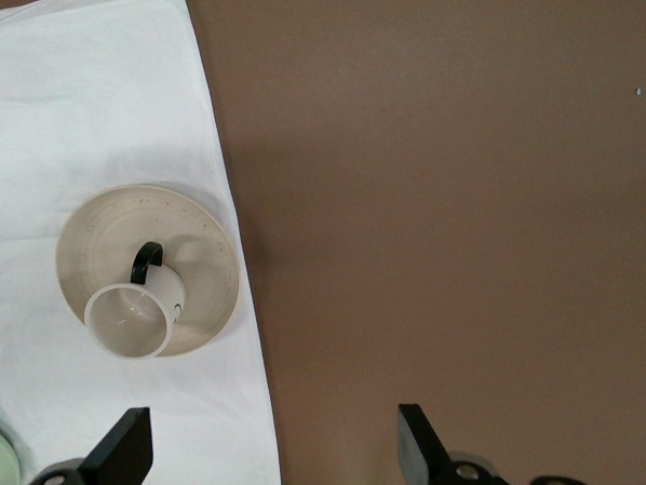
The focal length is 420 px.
Compute the distance between the fingertips and the cup at (131, 318).
[A] 26.1 inches
[B] 11.9 inches
[C] 17.6 inches
[C]
How much more must the gripper move forward for its fingers to be level with the plate at (104, 232)?
[A] 10.1 inches
[B] 14.5 inches
[B]
For the fingers to point straight at the plate at (104, 232), how much horizontal and vertical travel is needed?
[A] 9.2 inches to the right / 2.1 inches down
[B] 9.2 inches to the left / 2.1 inches down
[C] 9.2 inches to the right / 2.1 inches up
[D] 9.2 inches to the left / 2.1 inches up
[D]
